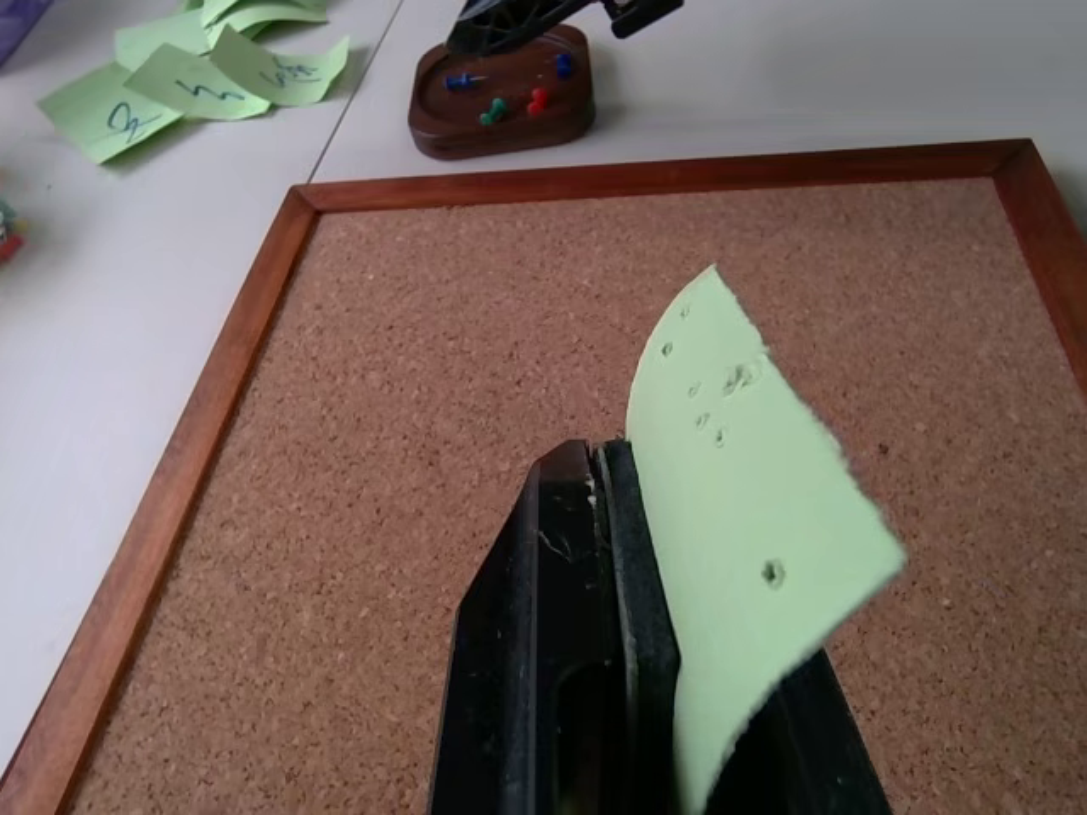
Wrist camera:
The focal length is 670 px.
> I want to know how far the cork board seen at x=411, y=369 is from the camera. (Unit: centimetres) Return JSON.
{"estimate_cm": 22.9}
